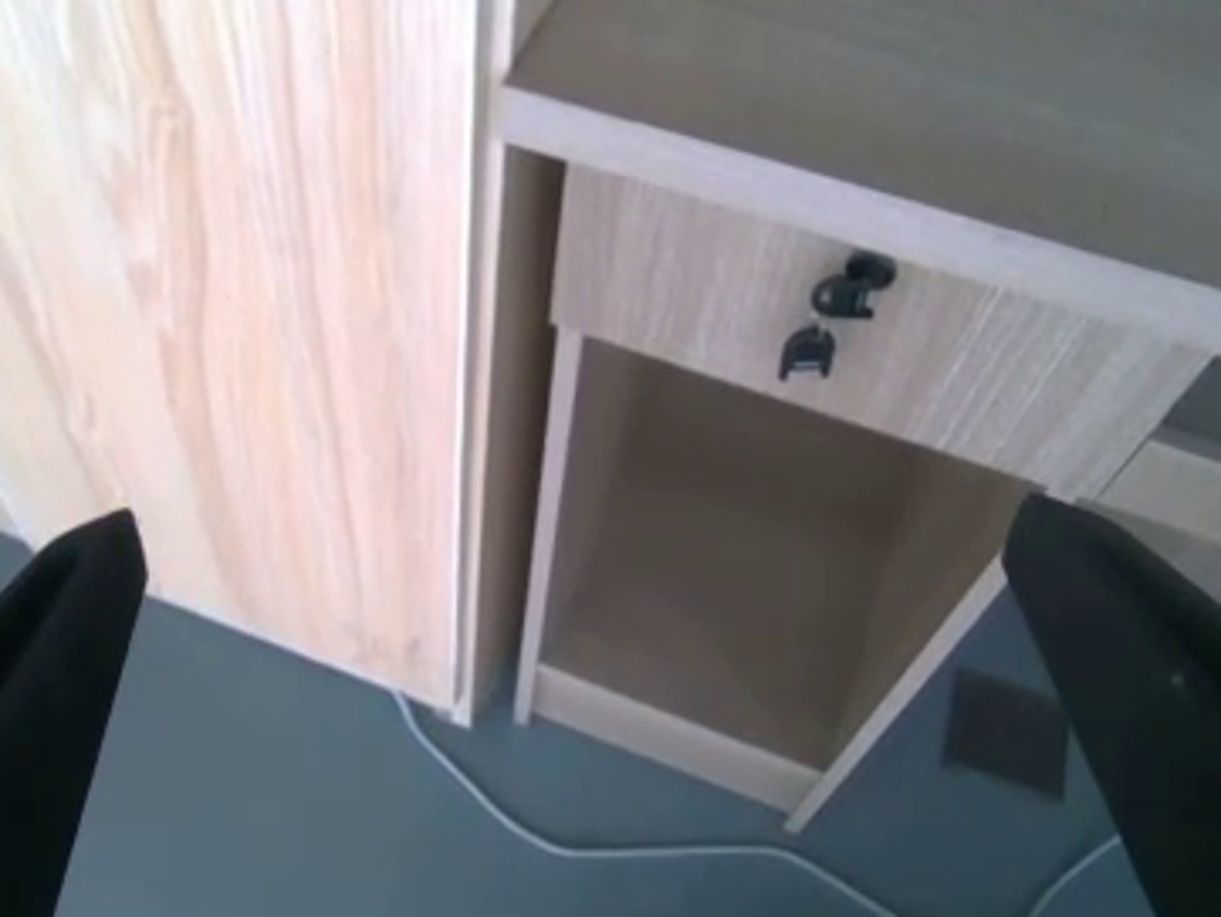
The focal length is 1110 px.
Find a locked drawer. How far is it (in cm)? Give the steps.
Position in the image: (965, 367)
Edges: (558, 245), (1149, 428)
Size in pixels = √((1149 - 558)² + (428 - 245)²) = 619 px
Real size ≈ 28.7 cm
Distance from the camera = focal length · real size / size in pixels = 1110 · 28.7 / 619 = 51.5 cm
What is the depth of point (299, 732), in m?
1.098
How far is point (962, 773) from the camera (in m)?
1.098
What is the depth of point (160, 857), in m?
1.027
